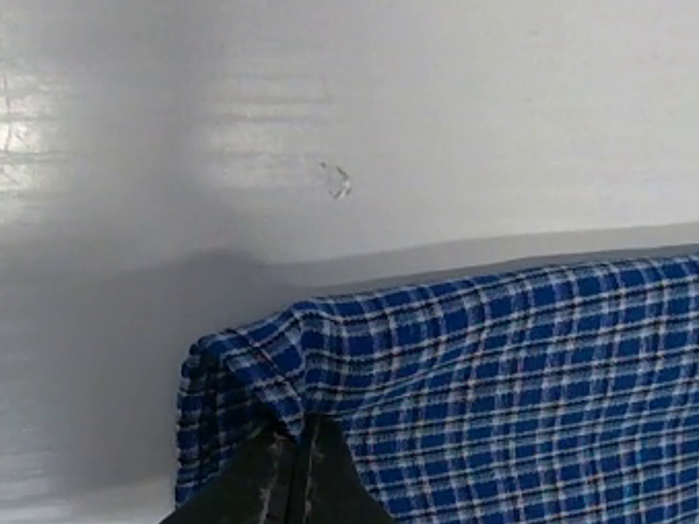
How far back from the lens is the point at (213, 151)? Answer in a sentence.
From the lens, the point at (213, 151) is about 14.0 cm away.
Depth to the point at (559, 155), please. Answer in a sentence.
The point at (559, 155) is at a depth of 15.6 cm.
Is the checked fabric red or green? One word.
Blue
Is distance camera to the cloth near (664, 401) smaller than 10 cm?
no
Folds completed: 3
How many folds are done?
3 folds have been completed.
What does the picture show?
A dark gripper is at a folded corner of a plaid cloth lying on a pale, shiny surface.
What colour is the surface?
Whitish grey
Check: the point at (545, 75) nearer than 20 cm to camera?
yes
